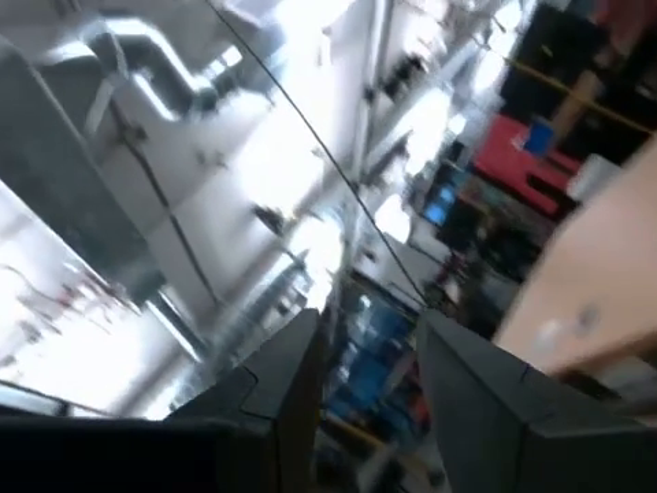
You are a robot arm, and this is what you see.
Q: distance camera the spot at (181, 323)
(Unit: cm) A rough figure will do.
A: 385 centimetres.
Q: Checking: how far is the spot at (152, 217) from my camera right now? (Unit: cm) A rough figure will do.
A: 315 centimetres.
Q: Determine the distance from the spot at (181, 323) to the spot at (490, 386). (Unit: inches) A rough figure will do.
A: 160 inches.
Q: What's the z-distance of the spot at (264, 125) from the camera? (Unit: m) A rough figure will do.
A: 3.60 metres.
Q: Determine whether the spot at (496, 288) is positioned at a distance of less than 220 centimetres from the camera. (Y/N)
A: N.
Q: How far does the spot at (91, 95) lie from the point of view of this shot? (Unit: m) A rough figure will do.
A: 2.36 metres.
